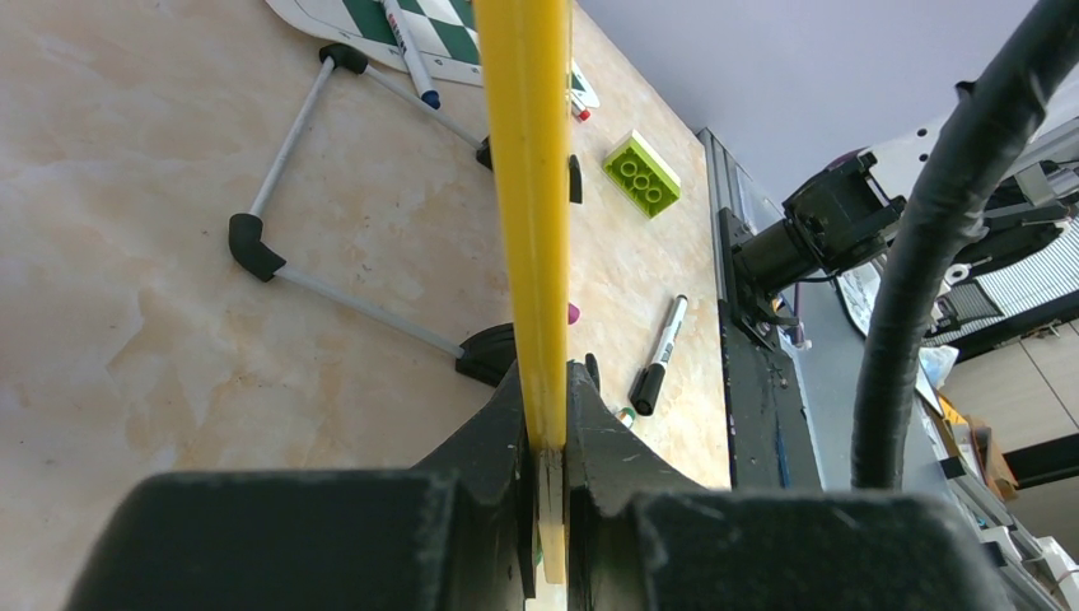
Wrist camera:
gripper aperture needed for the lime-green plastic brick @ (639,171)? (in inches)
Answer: around 1.6 inches
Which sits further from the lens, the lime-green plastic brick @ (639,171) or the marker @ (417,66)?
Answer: the lime-green plastic brick
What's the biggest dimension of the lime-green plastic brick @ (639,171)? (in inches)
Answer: around 2.7 inches
